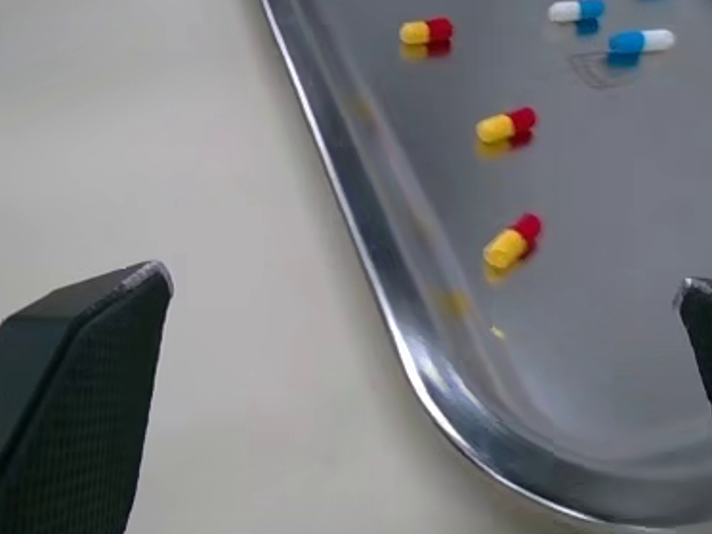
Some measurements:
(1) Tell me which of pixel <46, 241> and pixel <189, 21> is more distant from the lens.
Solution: pixel <189, 21>
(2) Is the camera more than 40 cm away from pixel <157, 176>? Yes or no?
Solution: no
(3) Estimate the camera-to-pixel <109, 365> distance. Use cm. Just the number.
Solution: 7.9
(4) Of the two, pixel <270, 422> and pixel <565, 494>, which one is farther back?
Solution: pixel <270, 422>
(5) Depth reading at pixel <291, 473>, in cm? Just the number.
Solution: 15.5
